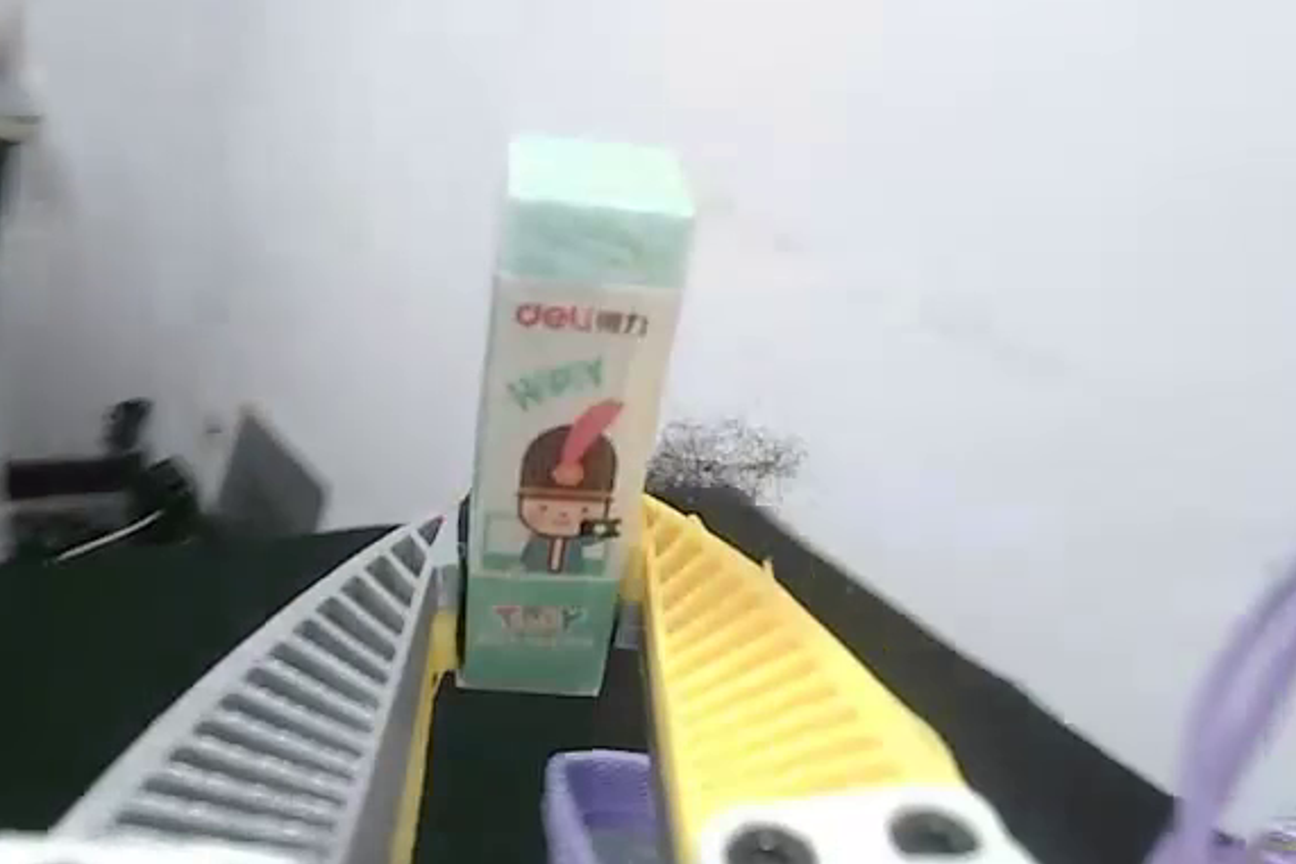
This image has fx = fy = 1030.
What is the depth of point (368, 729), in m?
0.094
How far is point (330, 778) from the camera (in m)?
0.088
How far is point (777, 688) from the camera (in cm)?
9.8
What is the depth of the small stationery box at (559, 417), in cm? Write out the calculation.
Actual span ≈ 2.0 cm
Edge pixels: (479, 407), (657, 431)
Apparent span = √((657 - 479)² + (431 - 407)²) = 180 px
Depth = focal length × actual span / apparent span = 1030 × 2.0 / 180 = 11.4 cm
